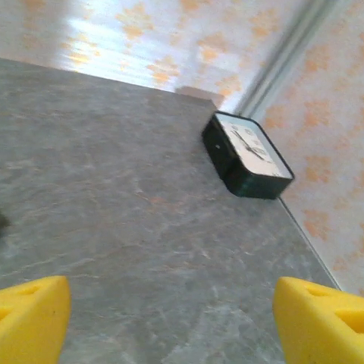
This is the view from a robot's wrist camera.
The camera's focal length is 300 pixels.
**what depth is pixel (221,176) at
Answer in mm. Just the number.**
421

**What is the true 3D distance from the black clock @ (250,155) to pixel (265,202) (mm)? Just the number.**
71

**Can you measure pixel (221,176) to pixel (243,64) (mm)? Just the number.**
258

